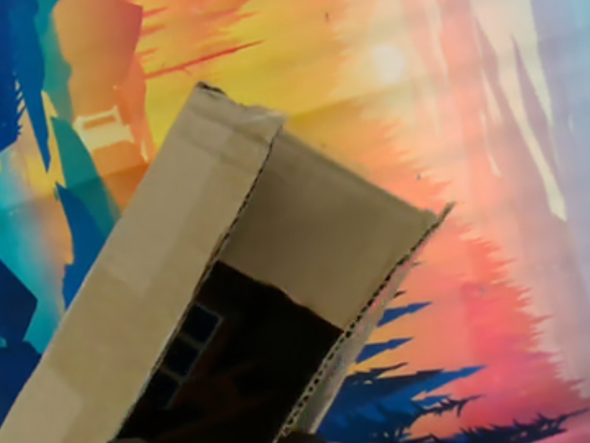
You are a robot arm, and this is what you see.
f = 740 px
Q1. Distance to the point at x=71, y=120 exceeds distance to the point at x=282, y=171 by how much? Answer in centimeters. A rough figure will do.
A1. 13

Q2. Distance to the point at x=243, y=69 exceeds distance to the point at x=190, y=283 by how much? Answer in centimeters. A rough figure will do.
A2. 16

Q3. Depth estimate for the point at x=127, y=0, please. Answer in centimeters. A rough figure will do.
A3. 43

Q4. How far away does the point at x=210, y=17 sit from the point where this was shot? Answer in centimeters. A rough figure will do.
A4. 43

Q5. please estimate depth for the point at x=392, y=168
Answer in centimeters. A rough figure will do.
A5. 44

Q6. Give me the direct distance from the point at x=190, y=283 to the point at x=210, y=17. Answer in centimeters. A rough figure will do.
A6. 21

